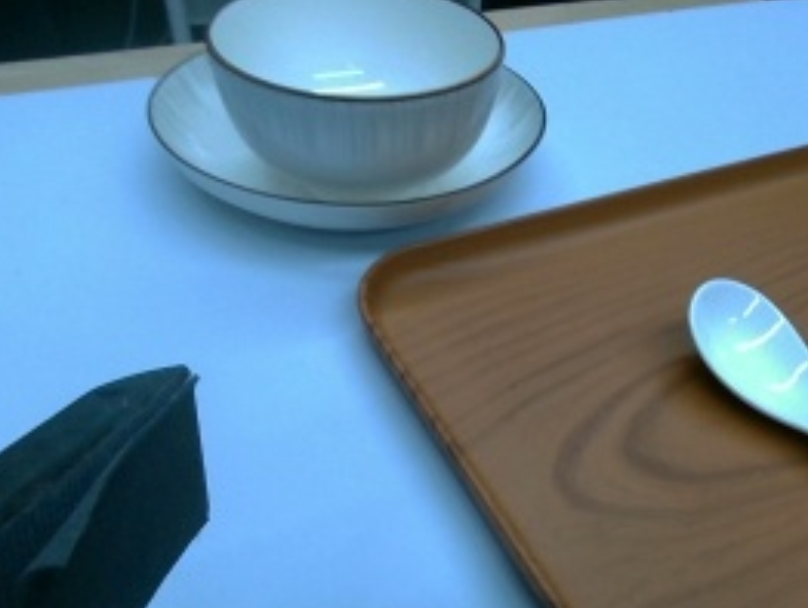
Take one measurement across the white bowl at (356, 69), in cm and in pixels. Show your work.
Physical size ~ 10.2 cm
Edge pixels: (220, 87), (498, 87)
Apparent size = 498 - 220 = 278 px
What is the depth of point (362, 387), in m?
0.230
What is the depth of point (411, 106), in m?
0.231
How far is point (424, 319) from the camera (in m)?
0.253
